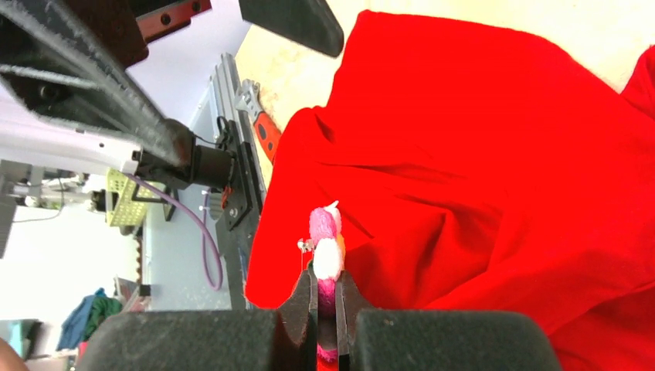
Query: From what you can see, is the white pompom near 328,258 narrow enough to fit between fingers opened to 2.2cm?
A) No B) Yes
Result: B
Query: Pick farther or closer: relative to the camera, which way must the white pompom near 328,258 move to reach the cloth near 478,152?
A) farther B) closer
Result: A
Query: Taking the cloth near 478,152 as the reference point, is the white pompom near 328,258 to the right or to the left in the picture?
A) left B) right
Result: A
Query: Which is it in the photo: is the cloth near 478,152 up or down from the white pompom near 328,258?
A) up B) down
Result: A
